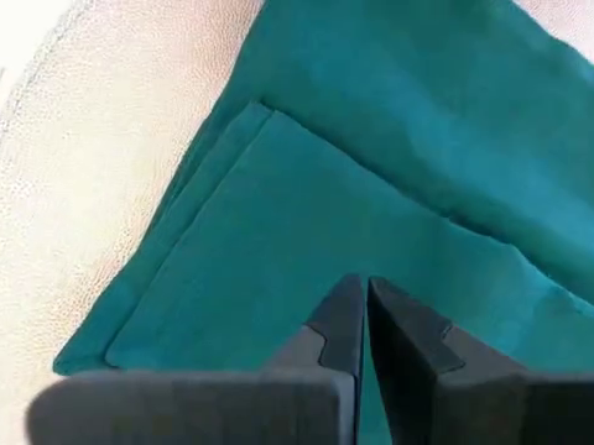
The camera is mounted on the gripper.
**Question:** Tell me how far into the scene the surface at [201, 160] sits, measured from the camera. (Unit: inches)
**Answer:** 6.2 in.

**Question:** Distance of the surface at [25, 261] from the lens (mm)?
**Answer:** 149 mm.

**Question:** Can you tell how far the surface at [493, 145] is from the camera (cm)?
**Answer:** 17.4 cm.

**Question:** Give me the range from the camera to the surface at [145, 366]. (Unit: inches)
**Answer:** 5.8 in.

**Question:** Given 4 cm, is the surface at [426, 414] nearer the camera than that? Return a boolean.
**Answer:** False

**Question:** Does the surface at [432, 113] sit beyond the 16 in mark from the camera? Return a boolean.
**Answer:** False

